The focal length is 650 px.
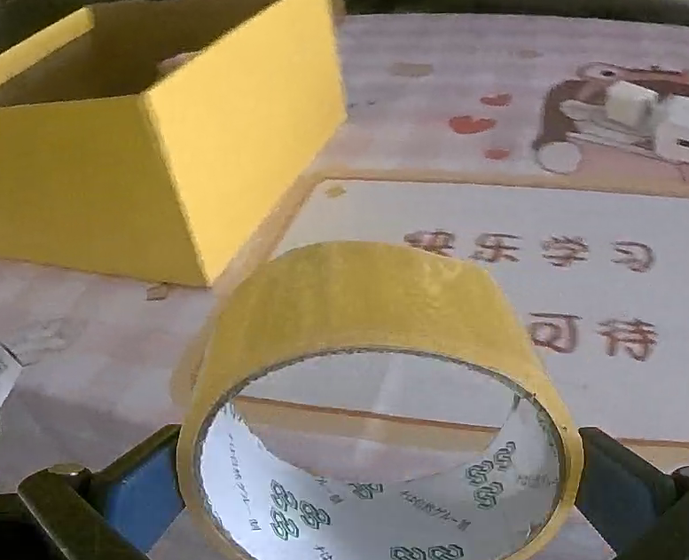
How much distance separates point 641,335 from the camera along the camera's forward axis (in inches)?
11.28

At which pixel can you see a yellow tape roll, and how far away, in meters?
(369, 310), 0.115 meters

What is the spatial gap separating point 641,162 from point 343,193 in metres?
0.198

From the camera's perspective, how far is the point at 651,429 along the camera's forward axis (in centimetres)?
24.5

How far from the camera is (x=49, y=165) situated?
34.4 centimetres

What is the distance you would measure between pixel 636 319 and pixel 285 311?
0.229 metres

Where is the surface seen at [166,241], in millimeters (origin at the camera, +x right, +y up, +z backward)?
(-96, 20, -349)

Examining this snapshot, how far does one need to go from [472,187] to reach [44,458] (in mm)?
314

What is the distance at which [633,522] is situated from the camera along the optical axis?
0.309 feet

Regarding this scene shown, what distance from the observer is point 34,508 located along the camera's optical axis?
0.258ft

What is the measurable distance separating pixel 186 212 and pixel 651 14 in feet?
1.992

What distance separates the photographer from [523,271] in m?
0.336

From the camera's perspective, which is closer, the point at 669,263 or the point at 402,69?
the point at 669,263

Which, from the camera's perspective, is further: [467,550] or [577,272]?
[577,272]

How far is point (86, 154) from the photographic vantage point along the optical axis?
32.6cm

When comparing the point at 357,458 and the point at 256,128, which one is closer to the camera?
the point at 357,458

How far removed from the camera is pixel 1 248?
42.2 centimetres

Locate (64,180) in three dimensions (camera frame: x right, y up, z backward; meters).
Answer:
(-0.158, 0.055, -0.347)
